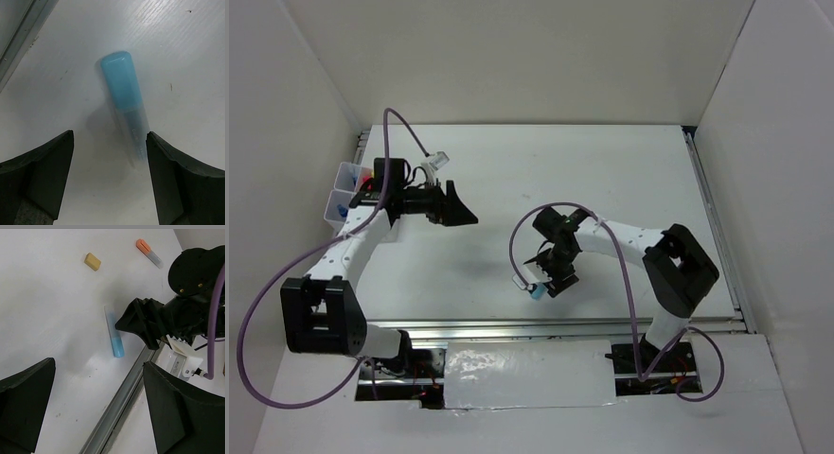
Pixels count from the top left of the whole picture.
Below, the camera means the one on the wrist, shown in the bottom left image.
the marker at pixel (113,334) separation from fingertips ... 269 mm
